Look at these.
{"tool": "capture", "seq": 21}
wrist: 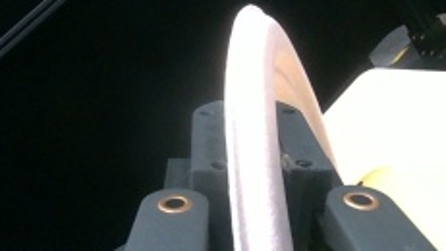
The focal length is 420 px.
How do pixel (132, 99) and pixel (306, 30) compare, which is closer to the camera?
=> I'd say pixel (132, 99).
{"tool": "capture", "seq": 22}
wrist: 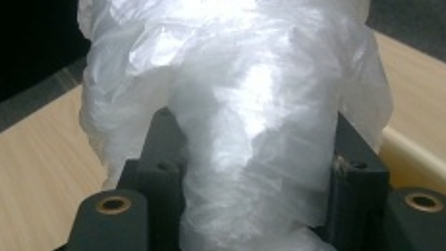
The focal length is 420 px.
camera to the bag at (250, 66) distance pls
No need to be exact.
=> It's about 8 cm away.
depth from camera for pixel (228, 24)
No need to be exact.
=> I'd say 9 cm.
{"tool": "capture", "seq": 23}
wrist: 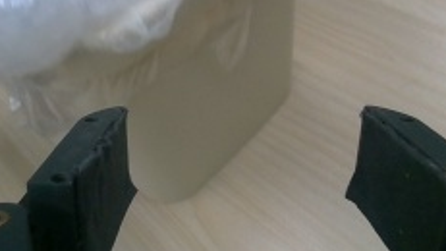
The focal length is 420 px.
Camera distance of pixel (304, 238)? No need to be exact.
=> I'd say 25 cm.
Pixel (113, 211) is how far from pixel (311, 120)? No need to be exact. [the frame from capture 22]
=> About 4 cm apart.
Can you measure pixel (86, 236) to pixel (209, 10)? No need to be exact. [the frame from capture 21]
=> They're about 80 cm apart.
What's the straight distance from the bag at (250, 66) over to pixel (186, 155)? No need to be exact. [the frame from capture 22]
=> 2 cm or so.
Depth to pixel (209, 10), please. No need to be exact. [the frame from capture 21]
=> 130 cm or so.
